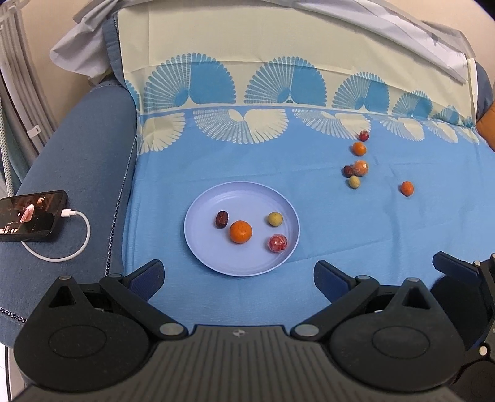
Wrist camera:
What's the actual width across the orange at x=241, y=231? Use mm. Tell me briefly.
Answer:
In reality, the orange at x=241, y=231 is 38 mm wide.
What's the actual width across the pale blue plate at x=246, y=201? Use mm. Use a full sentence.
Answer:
To fit around the pale blue plate at x=246, y=201, the fingers should spread 199 mm.
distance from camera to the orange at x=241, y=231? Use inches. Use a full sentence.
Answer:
The orange at x=241, y=231 lies at roughly 14.7 in from the camera.
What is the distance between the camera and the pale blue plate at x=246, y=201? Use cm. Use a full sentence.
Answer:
The pale blue plate at x=246, y=201 sits 44.3 cm from the camera.
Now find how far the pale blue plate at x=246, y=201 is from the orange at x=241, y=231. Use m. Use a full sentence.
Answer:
The Euclidean distance from the orange at x=241, y=231 to the pale blue plate at x=246, y=201 measures 0.085 m.
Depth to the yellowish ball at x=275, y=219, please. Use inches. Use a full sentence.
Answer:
Relative to the camera, the yellowish ball at x=275, y=219 sits at a depth of 15.9 in.
